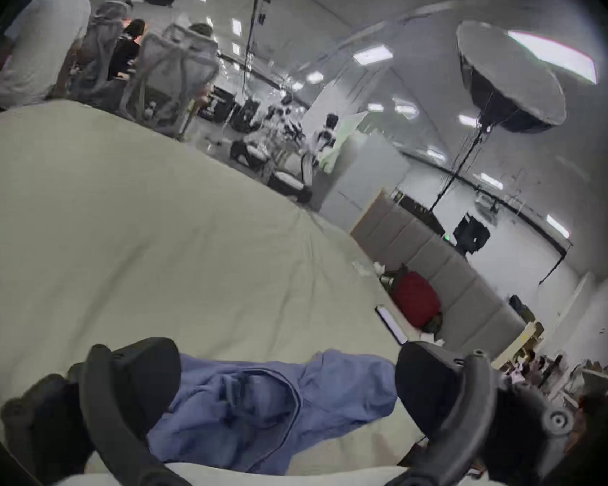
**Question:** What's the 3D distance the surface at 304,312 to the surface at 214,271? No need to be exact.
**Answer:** approx. 0.19 m

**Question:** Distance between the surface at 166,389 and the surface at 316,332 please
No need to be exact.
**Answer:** approx. 0.34 m

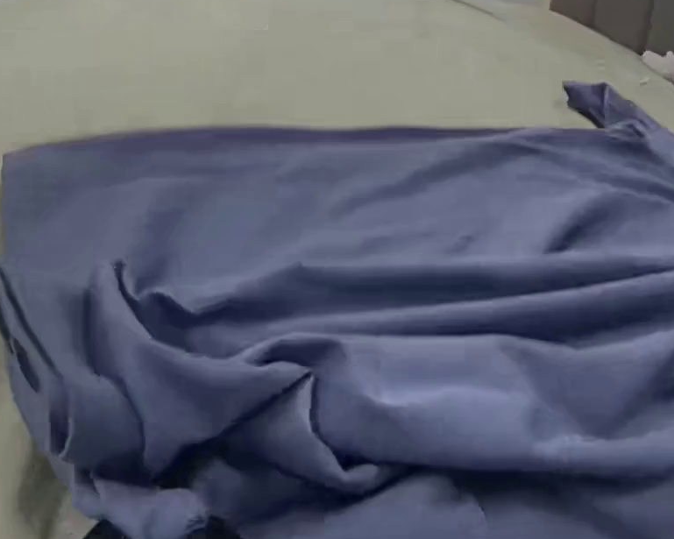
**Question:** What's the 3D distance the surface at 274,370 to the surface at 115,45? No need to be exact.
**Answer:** approx. 0.42 m

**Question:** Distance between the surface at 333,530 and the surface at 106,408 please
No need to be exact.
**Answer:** approx. 0.07 m

